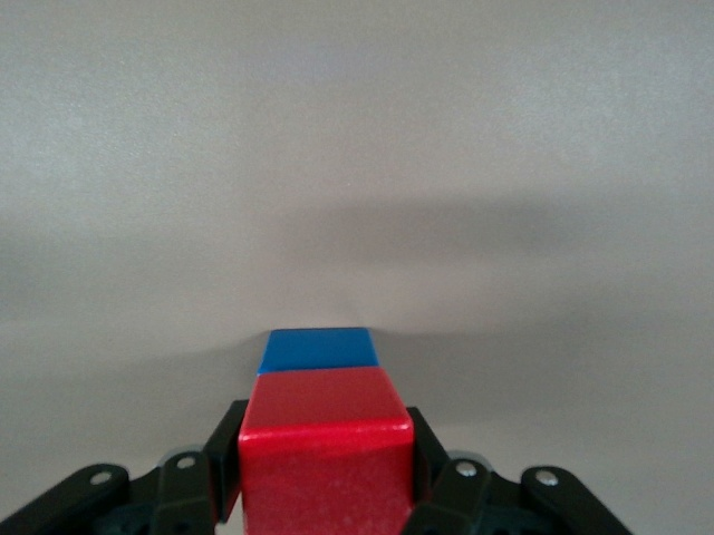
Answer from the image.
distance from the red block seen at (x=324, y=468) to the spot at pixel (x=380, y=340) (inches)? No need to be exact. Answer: Somewhere around 4 in.
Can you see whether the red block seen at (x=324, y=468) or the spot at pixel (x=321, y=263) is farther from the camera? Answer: It would be the spot at pixel (x=321, y=263).
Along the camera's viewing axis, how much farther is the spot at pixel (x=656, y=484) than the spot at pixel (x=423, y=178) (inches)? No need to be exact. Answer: 2 in more distance.
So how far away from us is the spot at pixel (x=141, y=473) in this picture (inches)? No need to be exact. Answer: Maybe 9 in.
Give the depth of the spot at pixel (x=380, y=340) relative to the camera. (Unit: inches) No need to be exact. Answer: 9 in, roughly.
